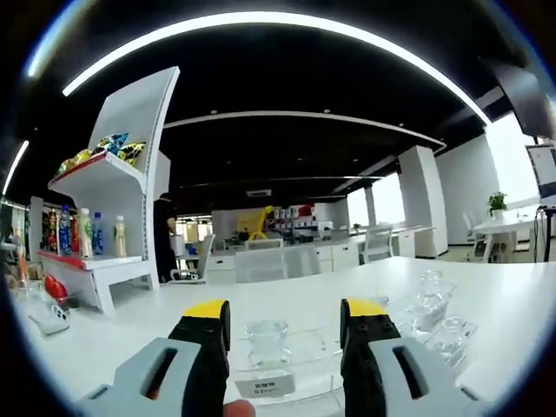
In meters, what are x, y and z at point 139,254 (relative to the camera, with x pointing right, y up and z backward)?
(-0.641, -0.190, -0.614)

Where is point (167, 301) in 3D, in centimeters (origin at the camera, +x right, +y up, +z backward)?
(-43.3, -33.7, -52.1)

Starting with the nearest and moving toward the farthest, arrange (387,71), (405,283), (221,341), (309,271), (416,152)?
(221,341), (405,283), (309,271), (387,71), (416,152)

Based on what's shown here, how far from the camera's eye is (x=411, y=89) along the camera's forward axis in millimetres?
1879

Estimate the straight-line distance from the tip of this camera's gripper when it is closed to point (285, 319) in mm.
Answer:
383

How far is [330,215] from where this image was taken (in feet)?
17.191

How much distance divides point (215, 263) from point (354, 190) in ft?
15.169

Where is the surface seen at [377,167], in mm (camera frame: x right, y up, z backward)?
(2662, 1250, -4637)

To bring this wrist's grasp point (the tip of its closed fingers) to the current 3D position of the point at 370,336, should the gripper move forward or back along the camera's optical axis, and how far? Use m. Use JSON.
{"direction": "back", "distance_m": 0.071}

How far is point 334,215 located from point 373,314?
5.371 metres

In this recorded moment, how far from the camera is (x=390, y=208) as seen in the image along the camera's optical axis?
15.218ft

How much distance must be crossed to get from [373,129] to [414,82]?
1356mm

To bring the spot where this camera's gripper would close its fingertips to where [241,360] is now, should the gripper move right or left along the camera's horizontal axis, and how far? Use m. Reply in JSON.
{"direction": "left", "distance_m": 0.074}

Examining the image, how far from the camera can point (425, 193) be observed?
3.074 meters

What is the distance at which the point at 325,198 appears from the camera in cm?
547.0

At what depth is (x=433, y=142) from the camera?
3.128 metres

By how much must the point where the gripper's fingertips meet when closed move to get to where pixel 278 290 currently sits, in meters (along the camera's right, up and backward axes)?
(-0.019, -0.268, -0.566)

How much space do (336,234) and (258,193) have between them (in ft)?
7.800

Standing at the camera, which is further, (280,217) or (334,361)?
(280,217)

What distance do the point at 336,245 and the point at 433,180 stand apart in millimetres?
3016

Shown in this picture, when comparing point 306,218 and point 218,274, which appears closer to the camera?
point 218,274

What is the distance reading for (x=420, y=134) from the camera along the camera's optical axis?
2.872 m

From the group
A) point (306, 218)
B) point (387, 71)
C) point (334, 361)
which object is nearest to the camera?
point (334, 361)

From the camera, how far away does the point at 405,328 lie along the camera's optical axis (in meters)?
0.263

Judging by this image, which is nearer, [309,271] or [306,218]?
[309,271]

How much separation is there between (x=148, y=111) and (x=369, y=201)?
5.589 meters

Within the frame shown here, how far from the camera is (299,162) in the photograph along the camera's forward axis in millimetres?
4293
